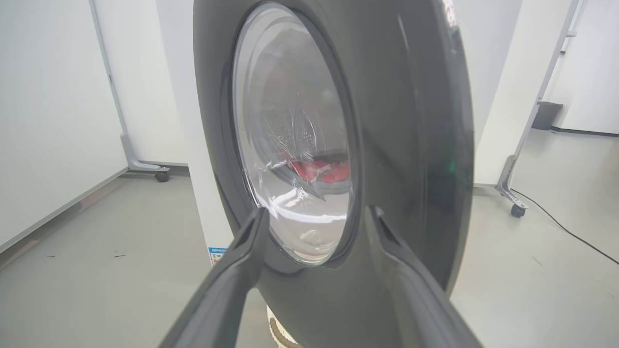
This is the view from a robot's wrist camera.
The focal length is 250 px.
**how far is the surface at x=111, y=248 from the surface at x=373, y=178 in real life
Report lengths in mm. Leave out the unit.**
797

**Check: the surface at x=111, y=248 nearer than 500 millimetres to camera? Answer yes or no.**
no

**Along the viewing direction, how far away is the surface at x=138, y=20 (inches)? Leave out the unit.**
27.8

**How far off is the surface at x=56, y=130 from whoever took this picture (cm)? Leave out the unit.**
66.5

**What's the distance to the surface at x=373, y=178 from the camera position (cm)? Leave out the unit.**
12.5

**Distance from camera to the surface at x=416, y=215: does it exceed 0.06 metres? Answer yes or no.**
yes

